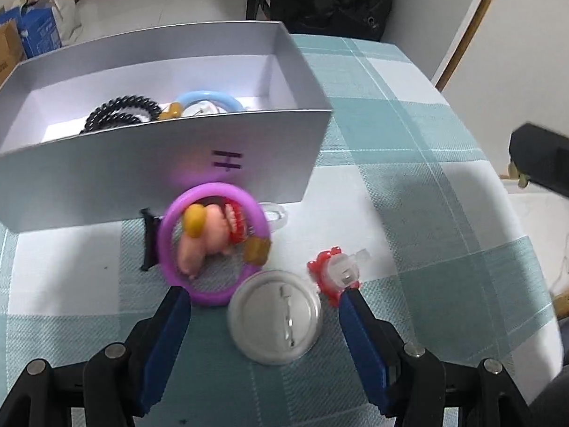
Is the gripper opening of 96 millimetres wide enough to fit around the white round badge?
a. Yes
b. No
a. Yes
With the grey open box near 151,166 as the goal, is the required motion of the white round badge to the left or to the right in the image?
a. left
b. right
a. left
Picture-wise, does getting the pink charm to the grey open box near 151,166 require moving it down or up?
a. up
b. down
a. up
